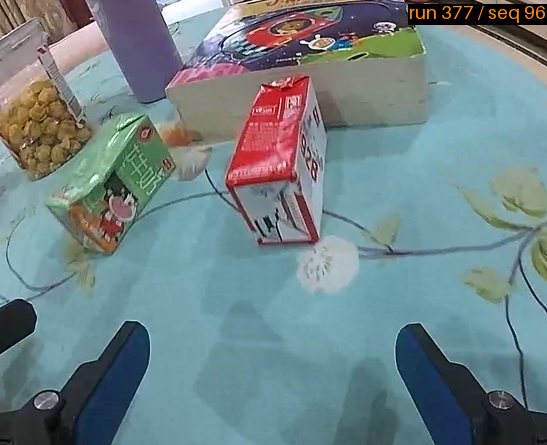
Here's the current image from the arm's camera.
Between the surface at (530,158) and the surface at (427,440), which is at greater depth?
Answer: The surface at (530,158).
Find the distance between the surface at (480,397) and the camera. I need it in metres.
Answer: 0.070 m.
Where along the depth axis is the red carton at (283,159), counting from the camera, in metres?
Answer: 0.152 m.
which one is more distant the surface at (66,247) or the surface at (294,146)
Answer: The surface at (66,247).
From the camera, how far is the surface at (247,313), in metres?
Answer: 0.159 m.
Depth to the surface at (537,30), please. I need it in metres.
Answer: 1.063 m.
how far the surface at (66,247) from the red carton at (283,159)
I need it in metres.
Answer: 0.172 m.
